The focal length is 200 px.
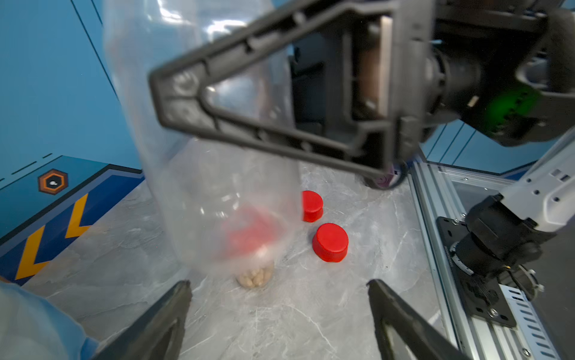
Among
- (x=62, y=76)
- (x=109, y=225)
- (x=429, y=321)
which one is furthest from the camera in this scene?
(x=109, y=225)

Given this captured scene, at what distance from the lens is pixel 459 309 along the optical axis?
34.7 cm

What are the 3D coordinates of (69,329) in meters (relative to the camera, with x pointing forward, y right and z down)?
(0.165, -0.174, 0.117)

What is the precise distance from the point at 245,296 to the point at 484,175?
2.471 ft

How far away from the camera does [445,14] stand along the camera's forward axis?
0.375 feet

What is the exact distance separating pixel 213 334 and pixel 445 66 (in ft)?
1.317

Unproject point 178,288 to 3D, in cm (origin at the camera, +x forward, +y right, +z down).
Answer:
(8.4, -4.3, 4.4)

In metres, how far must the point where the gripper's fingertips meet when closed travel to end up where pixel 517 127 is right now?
0.186

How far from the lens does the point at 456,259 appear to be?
395 mm

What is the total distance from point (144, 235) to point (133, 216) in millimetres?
67

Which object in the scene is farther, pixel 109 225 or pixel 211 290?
pixel 109 225

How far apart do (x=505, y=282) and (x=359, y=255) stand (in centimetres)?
26.9

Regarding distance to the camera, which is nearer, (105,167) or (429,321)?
(429,321)

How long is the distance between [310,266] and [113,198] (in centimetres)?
49.6

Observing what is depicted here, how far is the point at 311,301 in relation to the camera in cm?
34.8

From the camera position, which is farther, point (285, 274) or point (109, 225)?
point (109, 225)

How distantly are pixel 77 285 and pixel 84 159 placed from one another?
231mm

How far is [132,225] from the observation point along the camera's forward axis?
445mm

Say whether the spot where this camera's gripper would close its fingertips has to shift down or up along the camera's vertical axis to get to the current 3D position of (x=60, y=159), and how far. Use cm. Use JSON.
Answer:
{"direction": "up", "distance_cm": 8.1}

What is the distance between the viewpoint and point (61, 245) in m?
0.412

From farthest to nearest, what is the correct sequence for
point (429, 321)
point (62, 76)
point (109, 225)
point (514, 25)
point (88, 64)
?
point (109, 225)
point (88, 64)
point (62, 76)
point (429, 321)
point (514, 25)

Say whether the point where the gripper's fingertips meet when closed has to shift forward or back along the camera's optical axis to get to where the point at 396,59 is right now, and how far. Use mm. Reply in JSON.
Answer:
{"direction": "back", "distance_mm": 24}

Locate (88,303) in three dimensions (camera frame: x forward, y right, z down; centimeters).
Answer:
(33.4, -32.1, 19.7)

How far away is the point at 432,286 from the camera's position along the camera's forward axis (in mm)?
374

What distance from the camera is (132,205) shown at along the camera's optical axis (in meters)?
0.484

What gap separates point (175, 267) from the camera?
1.249ft

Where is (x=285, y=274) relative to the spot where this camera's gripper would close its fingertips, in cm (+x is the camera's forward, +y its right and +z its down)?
(28.3, 0.8, 12.2)
